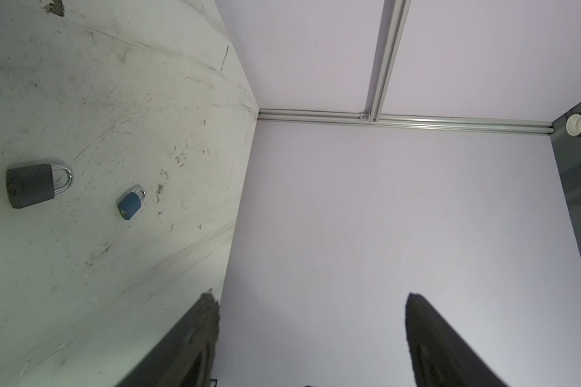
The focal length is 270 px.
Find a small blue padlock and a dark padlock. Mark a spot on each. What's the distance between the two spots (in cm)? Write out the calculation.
Small blue padlock: pixel (128, 205), depth ≈ 35.0 cm
Dark padlock: pixel (31, 189), depth ≈ 23.5 cm
Difference across the image ≈ 3.3 cm
Depth difference = 35.0 − 23.5 = 11.5 cm
Total distance = √(difference across the image² + depth difference²) = √(3.3² + 11.5²) = 12.0 cm
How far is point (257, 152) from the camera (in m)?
0.904
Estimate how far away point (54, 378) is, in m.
0.275
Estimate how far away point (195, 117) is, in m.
0.513
